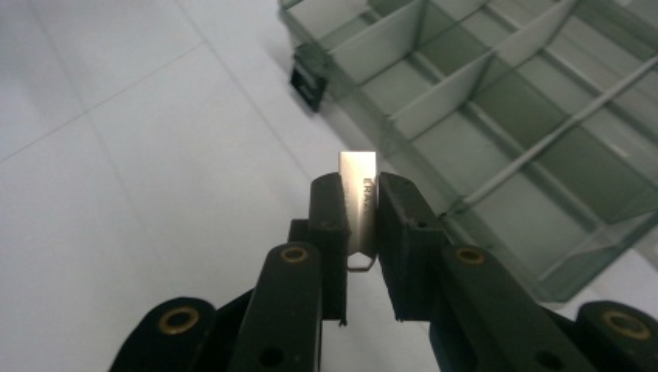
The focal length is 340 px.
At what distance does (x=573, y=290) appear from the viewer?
0.12 metres

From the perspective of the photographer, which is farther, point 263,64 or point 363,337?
point 263,64

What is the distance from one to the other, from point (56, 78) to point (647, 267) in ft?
1.20

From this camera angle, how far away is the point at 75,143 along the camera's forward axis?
8.37 inches

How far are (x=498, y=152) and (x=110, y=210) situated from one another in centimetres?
22.2

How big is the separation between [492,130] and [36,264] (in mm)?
265

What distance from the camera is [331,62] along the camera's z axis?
169 millimetres

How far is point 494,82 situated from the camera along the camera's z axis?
0.17 metres

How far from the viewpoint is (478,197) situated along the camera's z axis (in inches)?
5.52

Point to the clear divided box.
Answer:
(497,99)

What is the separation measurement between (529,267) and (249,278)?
0.457 ft

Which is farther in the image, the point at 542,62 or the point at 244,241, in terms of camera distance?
the point at 542,62

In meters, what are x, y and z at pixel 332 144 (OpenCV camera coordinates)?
(0.003, -0.024, 0.196)

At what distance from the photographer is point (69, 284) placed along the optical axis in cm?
18.0

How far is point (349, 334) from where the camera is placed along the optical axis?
160mm

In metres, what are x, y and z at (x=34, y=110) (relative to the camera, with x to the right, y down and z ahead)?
(-0.196, -0.050, 0.224)

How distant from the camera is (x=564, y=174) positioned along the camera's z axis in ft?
0.55

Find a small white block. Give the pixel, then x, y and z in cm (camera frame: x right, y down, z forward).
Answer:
[357, 177], at (0.9, -0.2, 10.0)

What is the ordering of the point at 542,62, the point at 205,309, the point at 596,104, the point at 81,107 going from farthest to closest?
the point at 81,107 → the point at 542,62 → the point at 596,104 → the point at 205,309
